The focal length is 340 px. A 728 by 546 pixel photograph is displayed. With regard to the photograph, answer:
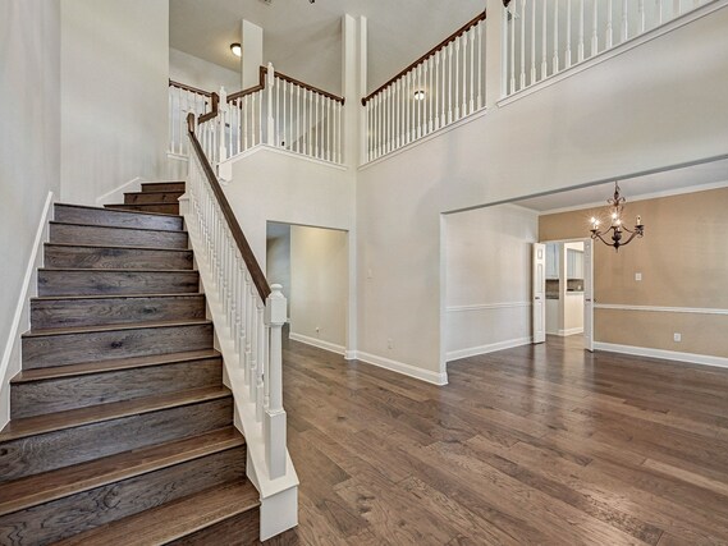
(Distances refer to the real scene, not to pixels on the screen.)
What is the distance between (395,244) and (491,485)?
3.03 m

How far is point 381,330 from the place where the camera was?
4.76 metres

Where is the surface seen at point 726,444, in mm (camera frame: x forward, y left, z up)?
(2519, -2743, -1300)

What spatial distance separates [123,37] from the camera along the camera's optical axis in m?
4.32

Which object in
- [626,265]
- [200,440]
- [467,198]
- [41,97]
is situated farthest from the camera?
[626,265]

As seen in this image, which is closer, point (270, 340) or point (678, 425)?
point (270, 340)

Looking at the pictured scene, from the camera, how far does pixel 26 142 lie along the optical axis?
80.9 inches

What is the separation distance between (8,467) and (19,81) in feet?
6.67

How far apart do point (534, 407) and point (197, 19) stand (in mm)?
6962

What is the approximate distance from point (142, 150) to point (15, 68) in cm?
287

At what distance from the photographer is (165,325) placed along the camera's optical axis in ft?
6.99

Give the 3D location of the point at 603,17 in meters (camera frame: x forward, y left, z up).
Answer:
(4.25, -3.05, 3.26)

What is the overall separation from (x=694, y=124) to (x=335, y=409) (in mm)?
3476

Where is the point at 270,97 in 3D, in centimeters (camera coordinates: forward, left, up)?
(414, 115, 215)

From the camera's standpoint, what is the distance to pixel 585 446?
2507mm

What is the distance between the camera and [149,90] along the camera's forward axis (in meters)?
4.56

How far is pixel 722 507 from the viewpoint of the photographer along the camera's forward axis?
6.07ft

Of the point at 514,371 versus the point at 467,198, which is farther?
the point at 514,371

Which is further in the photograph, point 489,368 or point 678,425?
point 489,368

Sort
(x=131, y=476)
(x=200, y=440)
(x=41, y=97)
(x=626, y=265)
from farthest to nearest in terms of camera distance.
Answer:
(x=626, y=265) > (x=41, y=97) > (x=200, y=440) > (x=131, y=476)

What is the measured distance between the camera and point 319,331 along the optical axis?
6215 mm

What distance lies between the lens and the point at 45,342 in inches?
71.1

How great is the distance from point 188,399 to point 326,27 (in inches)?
226
